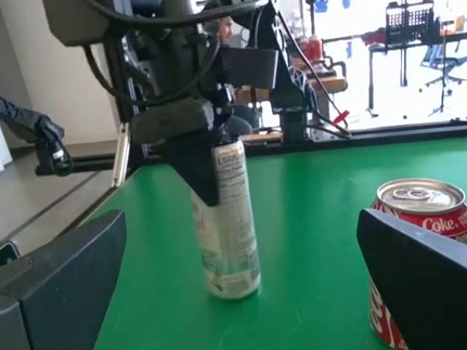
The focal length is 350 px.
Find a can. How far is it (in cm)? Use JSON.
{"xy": [224, 225], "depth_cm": 32.2}
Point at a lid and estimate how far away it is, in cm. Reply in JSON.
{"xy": [412, 195], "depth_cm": 22.8}
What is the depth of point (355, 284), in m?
0.35
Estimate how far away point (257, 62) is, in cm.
31.1
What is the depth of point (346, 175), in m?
0.61
